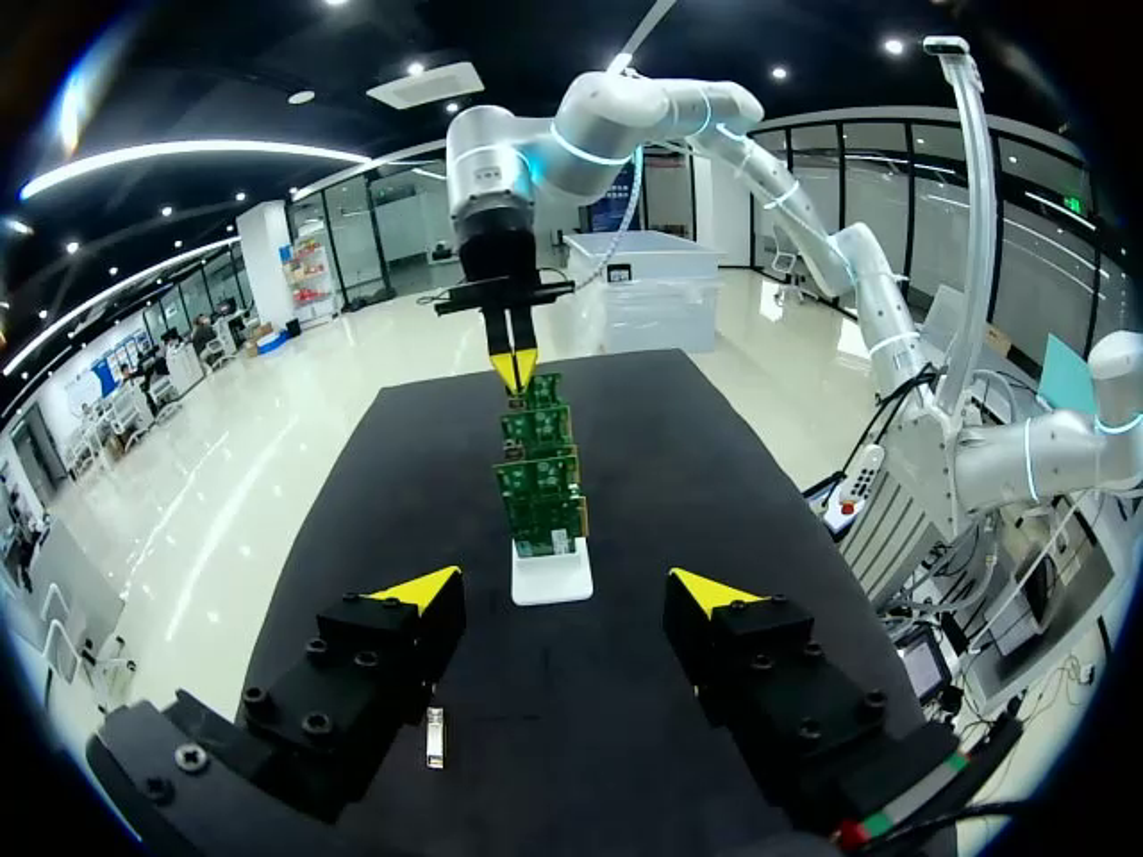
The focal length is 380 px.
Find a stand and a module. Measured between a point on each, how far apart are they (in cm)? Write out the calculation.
Stand: at (552, 574), depth ≈ 36.2 cm
Module: at (434, 738), depth ≈ 21.8 cm
Difference in the image plane ≈ 14.3 cm
Depth difference = 36.2 - 21.8 = 14.4 cm
Distance = √(difference in the image plane² + depth difference²) = √(14.3² + 14.4²) = 20.3 cm
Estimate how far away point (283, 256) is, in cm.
399.0
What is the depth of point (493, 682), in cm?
27.2
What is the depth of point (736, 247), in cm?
479.1
